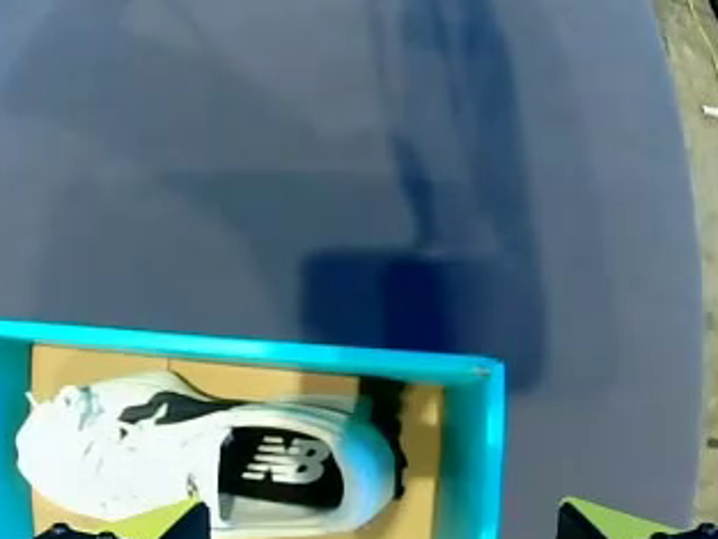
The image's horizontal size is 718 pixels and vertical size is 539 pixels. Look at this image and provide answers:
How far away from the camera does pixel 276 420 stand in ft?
0.85

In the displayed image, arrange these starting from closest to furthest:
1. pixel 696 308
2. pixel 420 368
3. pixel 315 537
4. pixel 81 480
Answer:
pixel 420 368, pixel 81 480, pixel 315 537, pixel 696 308

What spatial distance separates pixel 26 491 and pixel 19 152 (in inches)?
13.22

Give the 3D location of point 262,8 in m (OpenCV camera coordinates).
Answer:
(-0.099, -0.265, 0.432)

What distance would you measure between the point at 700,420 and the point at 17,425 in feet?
1.98

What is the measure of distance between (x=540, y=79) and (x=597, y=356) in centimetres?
25.5

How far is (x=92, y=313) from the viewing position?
37.0cm

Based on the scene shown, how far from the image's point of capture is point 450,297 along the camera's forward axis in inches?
14.31

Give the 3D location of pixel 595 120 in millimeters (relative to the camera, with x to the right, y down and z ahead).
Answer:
(214, -143, 396)

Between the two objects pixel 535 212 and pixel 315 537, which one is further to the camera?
pixel 535 212

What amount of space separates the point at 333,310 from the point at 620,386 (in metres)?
0.24

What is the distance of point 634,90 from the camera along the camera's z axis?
40.5cm

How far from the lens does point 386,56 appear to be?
1.356 ft

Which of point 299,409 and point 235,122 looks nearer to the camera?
point 299,409

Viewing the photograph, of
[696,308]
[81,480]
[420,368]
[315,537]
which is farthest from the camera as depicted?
[696,308]

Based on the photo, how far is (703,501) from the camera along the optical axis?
1.01 m

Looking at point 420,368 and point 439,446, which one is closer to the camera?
point 420,368

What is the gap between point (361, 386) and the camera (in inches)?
13.63

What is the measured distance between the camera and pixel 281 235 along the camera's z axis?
0.38 m

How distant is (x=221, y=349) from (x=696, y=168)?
4.944 feet

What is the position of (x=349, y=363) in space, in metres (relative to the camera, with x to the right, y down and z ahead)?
(-0.004, 0.043, 0.218)

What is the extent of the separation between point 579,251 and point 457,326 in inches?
4.80

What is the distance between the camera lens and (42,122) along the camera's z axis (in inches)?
16.41
